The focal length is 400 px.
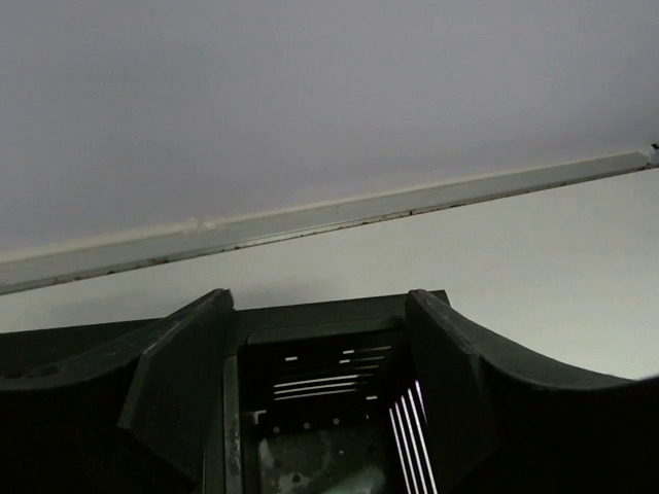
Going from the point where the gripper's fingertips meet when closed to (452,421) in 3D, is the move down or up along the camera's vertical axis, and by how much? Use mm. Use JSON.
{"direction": "down", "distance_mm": 24}

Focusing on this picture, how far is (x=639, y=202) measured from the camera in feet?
1.330

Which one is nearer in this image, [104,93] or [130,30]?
[130,30]

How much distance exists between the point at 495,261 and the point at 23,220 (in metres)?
0.373

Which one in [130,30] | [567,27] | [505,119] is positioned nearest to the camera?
[130,30]

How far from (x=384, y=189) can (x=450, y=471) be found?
321 mm

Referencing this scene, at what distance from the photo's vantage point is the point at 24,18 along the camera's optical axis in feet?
0.647

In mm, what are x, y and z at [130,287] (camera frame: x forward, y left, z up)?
(294, 148, -26)

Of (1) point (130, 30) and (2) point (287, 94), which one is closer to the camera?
(1) point (130, 30)

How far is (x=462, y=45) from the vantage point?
0.290 meters

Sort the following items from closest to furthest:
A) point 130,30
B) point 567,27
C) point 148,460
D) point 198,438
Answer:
point 148,460, point 198,438, point 130,30, point 567,27

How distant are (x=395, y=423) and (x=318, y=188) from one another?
220mm

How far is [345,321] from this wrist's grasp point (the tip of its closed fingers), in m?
0.016

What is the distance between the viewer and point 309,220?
0.364 metres

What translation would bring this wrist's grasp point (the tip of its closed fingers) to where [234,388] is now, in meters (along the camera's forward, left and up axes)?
(-0.013, 0.028, -0.030)

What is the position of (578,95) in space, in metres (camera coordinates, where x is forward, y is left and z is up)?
(0.372, -0.230, 0.147)

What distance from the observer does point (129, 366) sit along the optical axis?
0.078 metres

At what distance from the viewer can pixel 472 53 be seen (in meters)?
0.297

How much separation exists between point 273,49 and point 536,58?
8.48 inches

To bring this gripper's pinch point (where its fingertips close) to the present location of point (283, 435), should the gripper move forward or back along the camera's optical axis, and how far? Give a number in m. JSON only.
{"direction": "forward", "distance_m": 0.082}

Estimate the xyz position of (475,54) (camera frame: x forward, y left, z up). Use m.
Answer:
(0.299, -0.107, 0.149)

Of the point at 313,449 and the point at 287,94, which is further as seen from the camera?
the point at 287,94

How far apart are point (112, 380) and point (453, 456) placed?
76 millimetres

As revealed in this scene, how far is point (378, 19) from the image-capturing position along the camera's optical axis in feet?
0.833

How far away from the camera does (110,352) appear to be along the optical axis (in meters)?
0.087

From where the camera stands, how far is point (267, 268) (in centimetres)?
31.9

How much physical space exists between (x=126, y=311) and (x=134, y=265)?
0.184 ft
